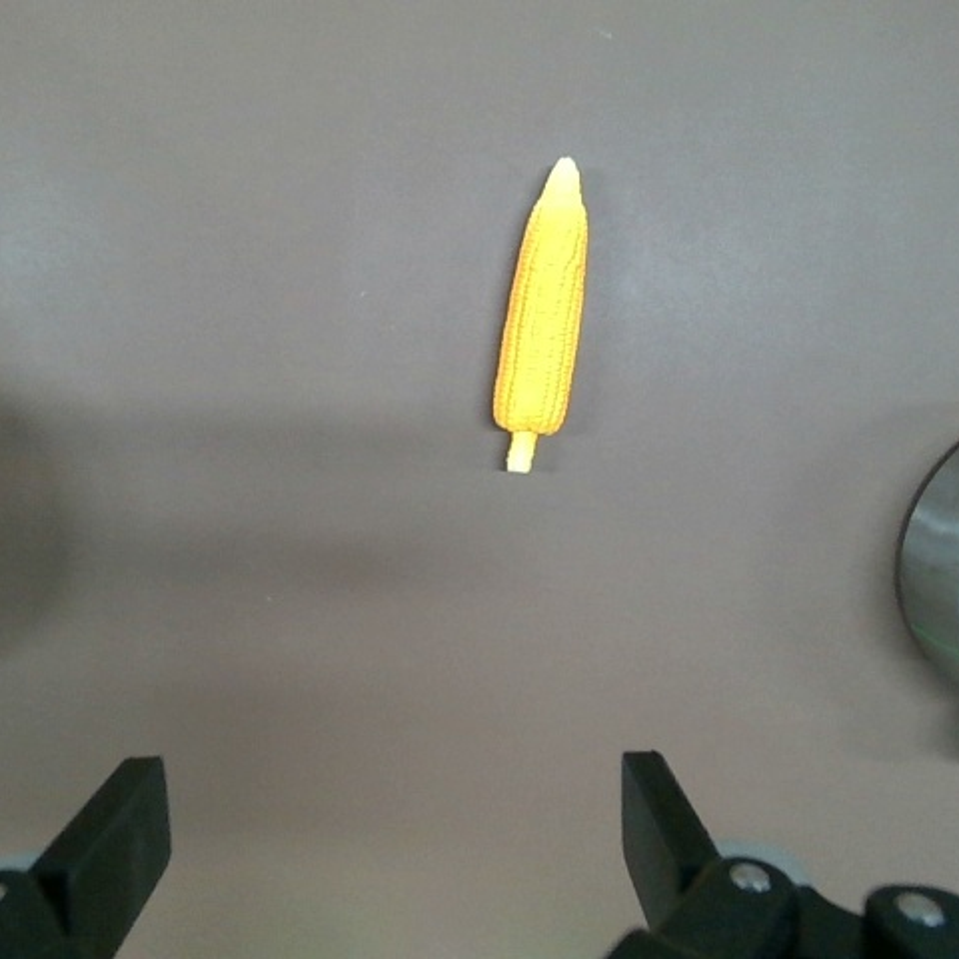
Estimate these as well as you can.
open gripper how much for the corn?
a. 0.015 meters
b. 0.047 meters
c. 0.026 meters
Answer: b
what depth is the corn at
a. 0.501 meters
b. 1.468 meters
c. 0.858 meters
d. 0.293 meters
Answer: a
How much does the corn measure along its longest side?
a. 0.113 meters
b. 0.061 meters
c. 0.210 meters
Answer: c
